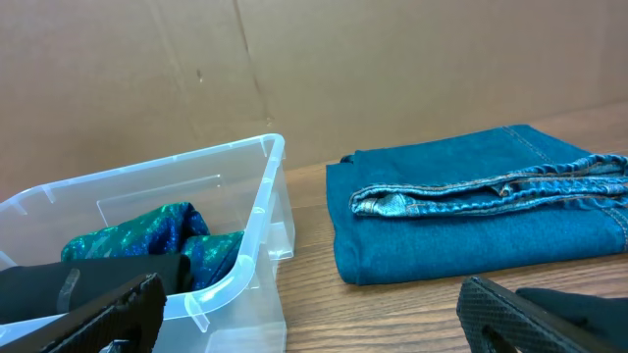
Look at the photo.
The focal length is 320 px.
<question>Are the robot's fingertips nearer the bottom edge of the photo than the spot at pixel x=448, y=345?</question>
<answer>No</answer>
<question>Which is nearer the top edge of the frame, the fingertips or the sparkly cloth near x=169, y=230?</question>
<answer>The sparkly cloth near x=169, y=230</answer>
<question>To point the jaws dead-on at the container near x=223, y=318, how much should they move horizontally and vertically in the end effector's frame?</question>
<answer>59 mm to the left, then 102 mm down</answer>
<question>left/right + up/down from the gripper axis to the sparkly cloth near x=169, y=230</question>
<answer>172 mm to the left, then 147 mm down</answer>
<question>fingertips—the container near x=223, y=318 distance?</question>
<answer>142 mm</answer>
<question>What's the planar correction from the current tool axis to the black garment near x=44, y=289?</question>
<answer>255 mm to the left, then 153 mm down</answer>
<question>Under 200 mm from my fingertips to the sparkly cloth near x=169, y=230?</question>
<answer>No</answer>
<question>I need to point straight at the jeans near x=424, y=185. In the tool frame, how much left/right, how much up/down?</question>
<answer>126 mm to the right, then 89 mm down</answer>
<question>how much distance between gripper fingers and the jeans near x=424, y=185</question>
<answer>295 mm</answer>
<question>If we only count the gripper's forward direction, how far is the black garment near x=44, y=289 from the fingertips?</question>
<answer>155 mm</answer>
